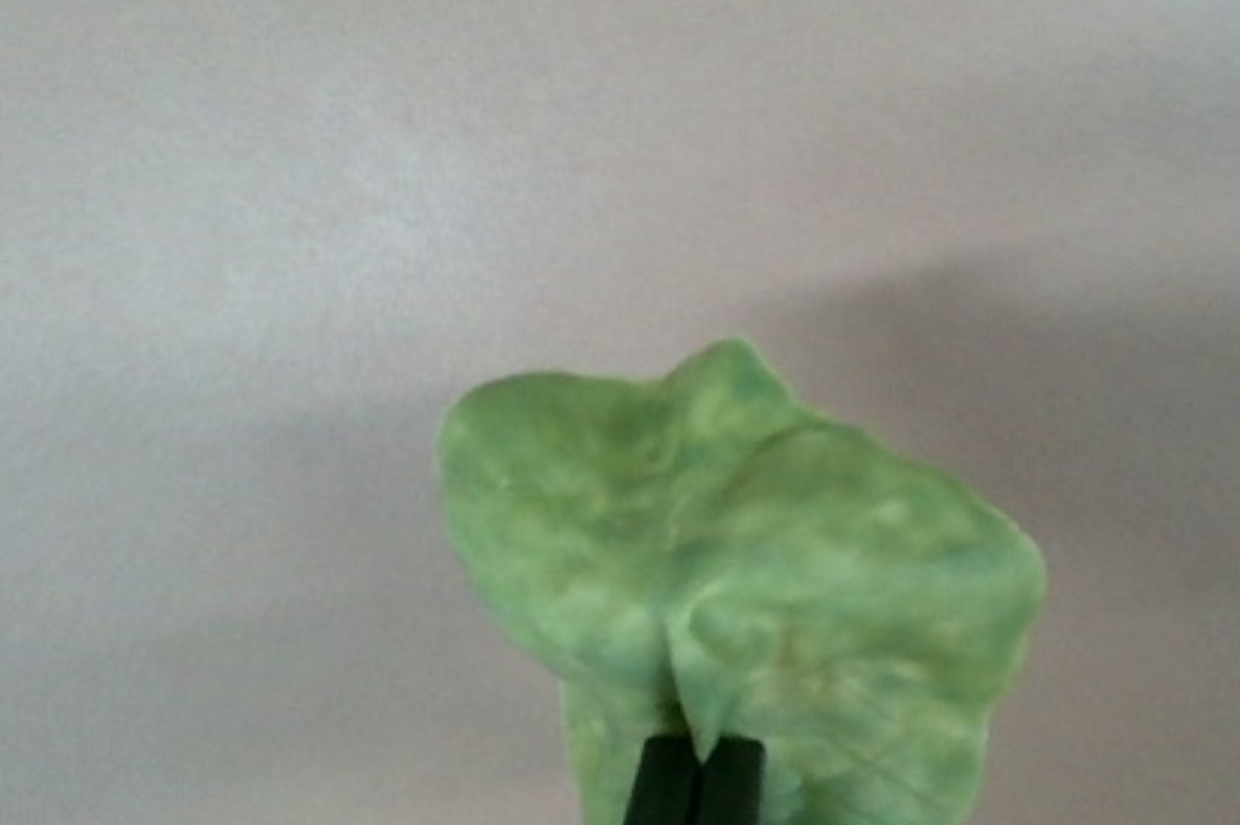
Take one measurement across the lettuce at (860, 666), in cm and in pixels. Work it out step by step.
Physical size ≈ 6.4 cm
Endpoints: (567, 725), (1027, 634)
Apparent size = sqrt((1027 - 567)^2 + (725 - 634)^2) = 469 px
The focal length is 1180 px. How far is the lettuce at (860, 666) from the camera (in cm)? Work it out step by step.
Distance = focal length * physical size / apparent size = 1180 * 6.4 / 469 = 16.1 cm
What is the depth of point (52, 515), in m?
0.33
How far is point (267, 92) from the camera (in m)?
0.30
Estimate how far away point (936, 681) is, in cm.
15.5
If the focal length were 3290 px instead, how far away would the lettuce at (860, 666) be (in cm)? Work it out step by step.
Distance = focal length * physical size / apparent size = 3290 * 6.4 / 469 = 44.9 cm
